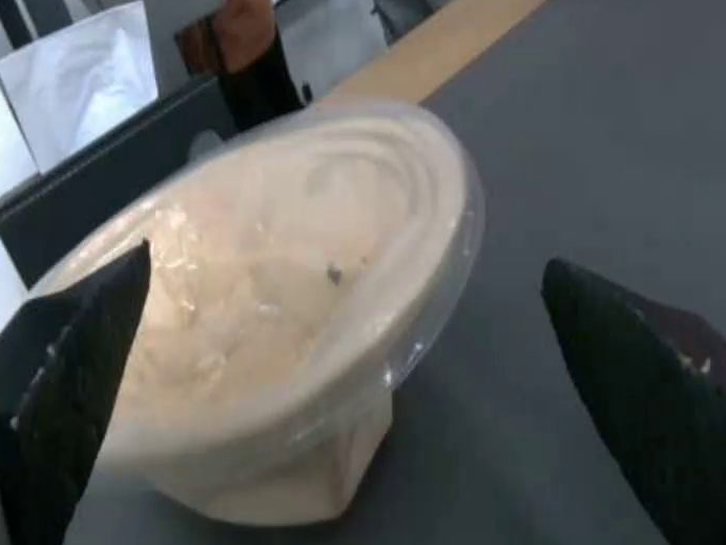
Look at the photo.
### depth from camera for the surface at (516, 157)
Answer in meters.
0.334

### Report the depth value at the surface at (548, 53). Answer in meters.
0.457

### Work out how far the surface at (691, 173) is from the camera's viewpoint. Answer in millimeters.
255

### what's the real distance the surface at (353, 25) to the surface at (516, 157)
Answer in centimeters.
281.9

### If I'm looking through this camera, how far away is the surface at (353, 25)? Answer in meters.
2.960

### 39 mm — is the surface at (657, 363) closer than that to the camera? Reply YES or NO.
NO

